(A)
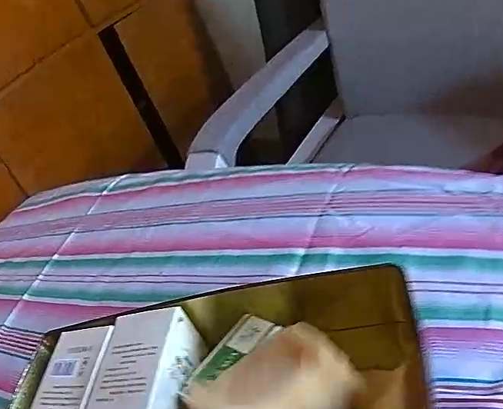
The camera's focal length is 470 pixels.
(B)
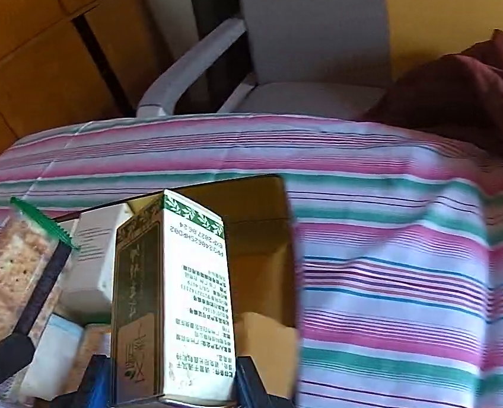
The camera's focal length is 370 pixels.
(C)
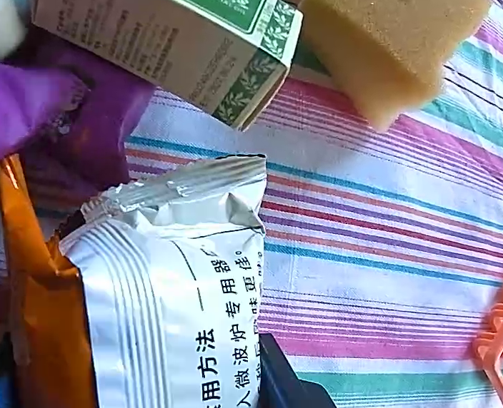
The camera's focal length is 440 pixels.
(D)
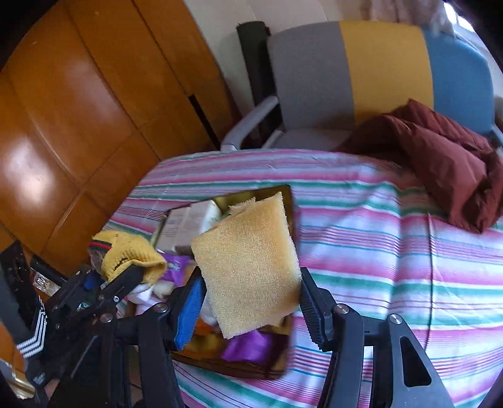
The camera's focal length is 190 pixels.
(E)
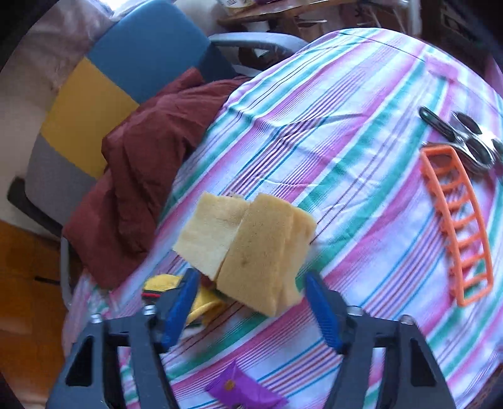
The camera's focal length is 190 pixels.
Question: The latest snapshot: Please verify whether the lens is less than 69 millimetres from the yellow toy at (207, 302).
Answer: No

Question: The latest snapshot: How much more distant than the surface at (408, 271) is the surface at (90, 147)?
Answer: Around 394 millimetres

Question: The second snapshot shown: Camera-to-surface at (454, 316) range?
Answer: Around 231 millimetres

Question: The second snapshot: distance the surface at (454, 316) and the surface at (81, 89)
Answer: Around 1122 millimetres

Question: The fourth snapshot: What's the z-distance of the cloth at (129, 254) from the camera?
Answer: Around 154 millimetres

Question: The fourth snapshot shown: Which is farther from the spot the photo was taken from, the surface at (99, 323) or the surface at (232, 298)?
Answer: The surface at (232, 298)

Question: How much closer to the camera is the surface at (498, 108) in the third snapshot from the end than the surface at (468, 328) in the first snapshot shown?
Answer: 39 millimetres

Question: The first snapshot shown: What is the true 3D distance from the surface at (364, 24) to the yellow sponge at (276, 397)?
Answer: Around 767 millimetres

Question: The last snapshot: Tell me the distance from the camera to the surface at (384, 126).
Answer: Around 162 millimetres

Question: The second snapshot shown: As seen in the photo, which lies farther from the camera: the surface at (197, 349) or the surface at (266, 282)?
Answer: The surface at (266, 282)

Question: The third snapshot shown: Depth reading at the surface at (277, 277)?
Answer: Around 179 millimetres

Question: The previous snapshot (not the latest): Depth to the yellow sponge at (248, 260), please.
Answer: Around 109 millimetres

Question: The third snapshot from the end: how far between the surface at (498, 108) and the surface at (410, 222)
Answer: Around 117 millimetres

